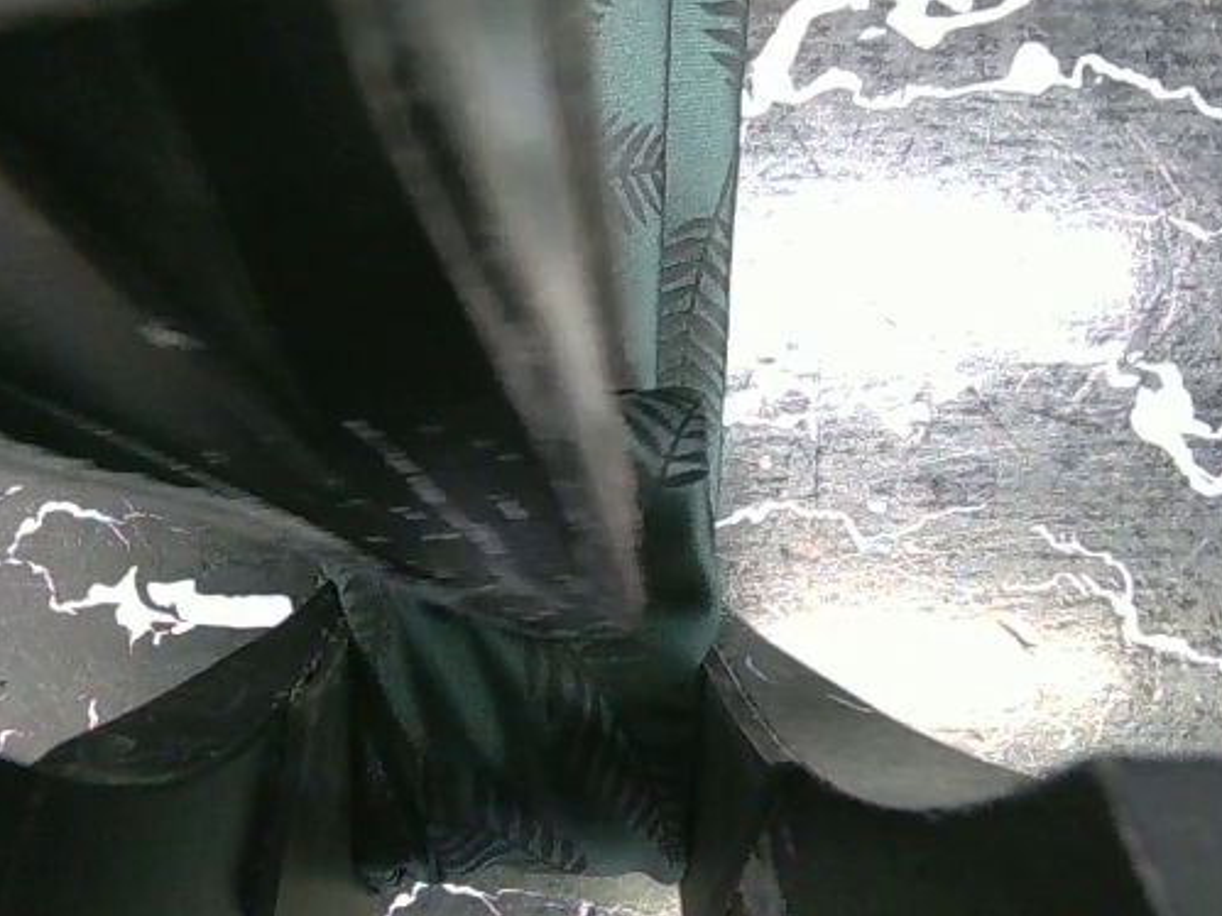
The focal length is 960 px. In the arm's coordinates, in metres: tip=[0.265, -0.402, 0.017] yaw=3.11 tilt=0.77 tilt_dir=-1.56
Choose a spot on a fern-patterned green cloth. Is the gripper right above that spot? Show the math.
Fern-patterned green cloth: at (513, 748)
Spot straight below the gripper: (535, 581)
Error right in the image ≈ -0.001 m
Error up in the image ≈ -0.010 m
Image right, in the arm's axes = (cos(yaw), sin(yaw)) = (cos(3.11), sin(3.11)) = (-1.000, 0.032)
Image up, in the arm's axes = (-sin(yaw), cos(yaw)) = (-0.032, -1.000)
Move = error right * image right + error up * image up = -0.001 * (-1.000, 0.032) + (-0.010) * (-0.032, -1.000) = (0.001, 0.010) m
Goal = tip + move = (0.265, -0.402) + (0.001, 0.010) = (0.266, -0.392) m
Length of the move = sqrt(0.001^2 + 0.010^2) = 0.010 m
Lined up (within 0.02 m)? 0.010 < 0.02, so yes
